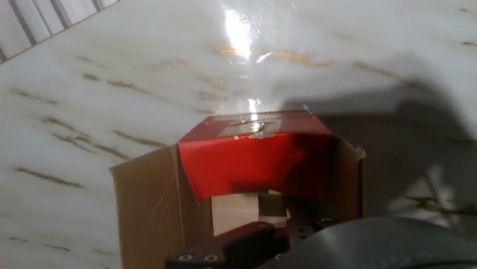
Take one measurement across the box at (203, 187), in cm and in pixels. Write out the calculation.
Physical size ≈ 15.4 cm
Edge pixels: (117, 209), (358, 148)
Size in the image = √((358 − 117)² + (209 − 148)²) = 249 px
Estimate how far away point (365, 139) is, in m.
0.384
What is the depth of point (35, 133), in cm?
41.1
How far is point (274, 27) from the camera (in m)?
0.367
